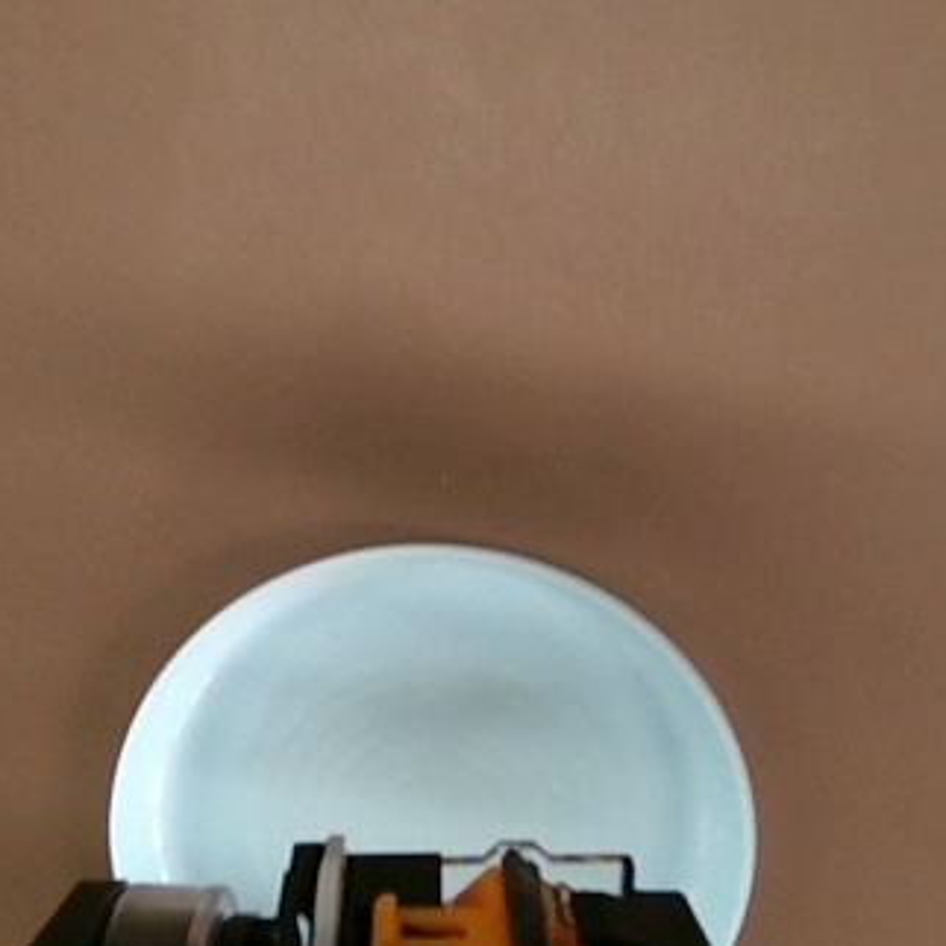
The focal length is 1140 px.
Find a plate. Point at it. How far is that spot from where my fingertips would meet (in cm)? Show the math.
Where the fingertips would meet: at (390, 936), depth: about 16.4 cm
Plate: at (453, 700), depth: about 32.9 cm
Ahead = object depth - fingertip depth = 32.9 - 16.4 = 16.5 cm
Right of the fingertips: about 0.7 cm
Down from the fingertips: about -0.8 cm
Distance = sqrt(ahead^2 + right^2 + down^2) = sqrt(16.5^2 + 0.7^2 + (-0.8)^2) = 16.5 cm
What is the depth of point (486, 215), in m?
0.30
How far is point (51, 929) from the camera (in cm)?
13.7
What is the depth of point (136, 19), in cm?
28.9
